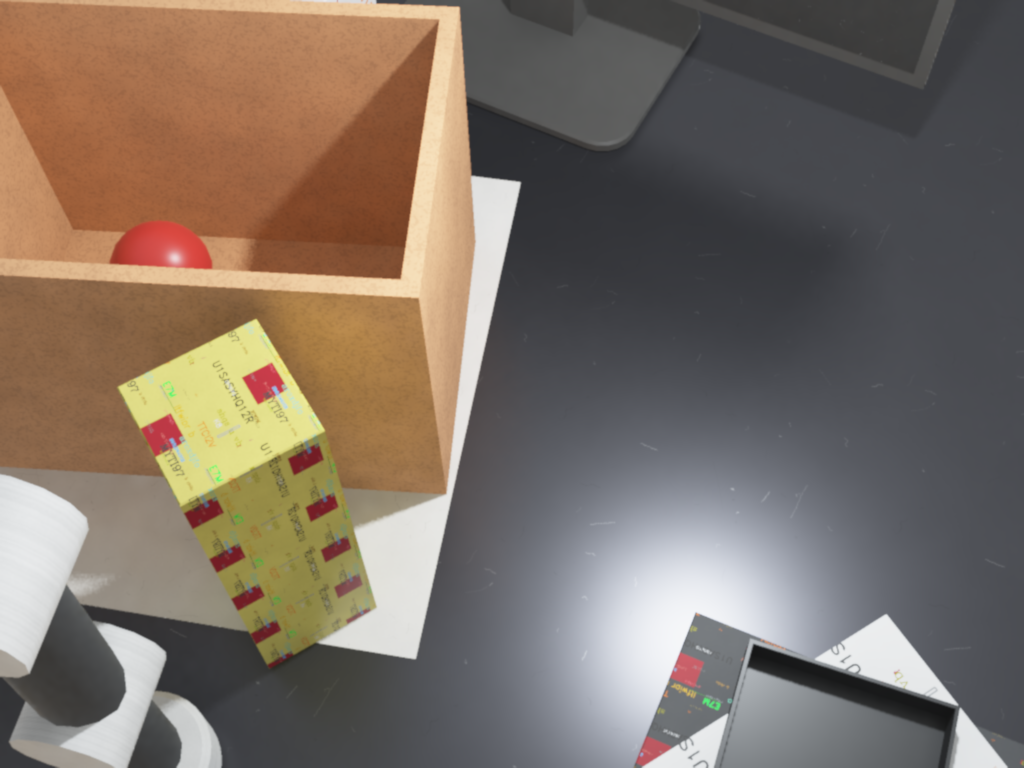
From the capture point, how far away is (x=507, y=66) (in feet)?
3.289

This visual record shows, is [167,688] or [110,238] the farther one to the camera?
[110,238]

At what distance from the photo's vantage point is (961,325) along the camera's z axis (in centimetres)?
88.6

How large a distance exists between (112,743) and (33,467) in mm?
291

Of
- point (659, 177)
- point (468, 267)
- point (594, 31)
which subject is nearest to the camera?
point (468, 267)

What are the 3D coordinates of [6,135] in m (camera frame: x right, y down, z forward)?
(-0.319, -0.157, 0.824)

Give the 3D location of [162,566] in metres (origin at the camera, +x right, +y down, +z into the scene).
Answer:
(-0.216, 0.113, 0.806)

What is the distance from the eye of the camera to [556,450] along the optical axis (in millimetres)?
843

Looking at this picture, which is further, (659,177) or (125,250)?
(659,177)

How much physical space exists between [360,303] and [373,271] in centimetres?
27.1

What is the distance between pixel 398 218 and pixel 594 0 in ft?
0.910

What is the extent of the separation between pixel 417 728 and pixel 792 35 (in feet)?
1.715

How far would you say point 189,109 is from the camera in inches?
32.18

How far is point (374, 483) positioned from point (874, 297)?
1.201ft

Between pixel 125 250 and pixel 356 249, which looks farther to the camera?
pixel 356 249

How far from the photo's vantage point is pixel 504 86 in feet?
3.255

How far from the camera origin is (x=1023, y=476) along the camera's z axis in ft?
2.713

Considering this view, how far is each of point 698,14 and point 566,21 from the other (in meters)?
0.107

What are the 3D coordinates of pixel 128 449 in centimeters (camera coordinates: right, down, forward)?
(-23.7, 4.1, 80.8)

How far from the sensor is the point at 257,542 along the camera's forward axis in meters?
0.644

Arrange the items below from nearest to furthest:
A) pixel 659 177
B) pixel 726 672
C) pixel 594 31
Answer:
pixel 726 672, pixel 659 177, pixel 594 31

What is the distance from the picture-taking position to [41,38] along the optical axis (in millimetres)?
774

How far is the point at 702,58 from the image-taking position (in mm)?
1016
